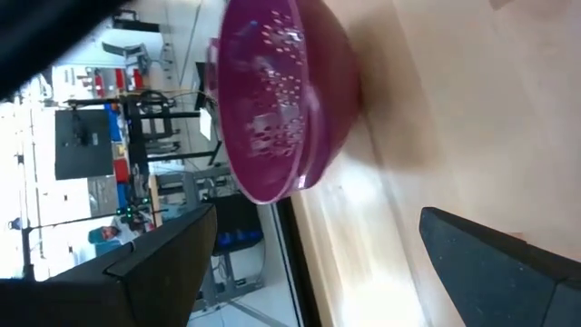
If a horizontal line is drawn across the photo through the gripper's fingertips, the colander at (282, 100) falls above it.
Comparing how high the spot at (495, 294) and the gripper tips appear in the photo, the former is lower.
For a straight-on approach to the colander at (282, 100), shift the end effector 0.8 inches to the left and 0.9 inches up.
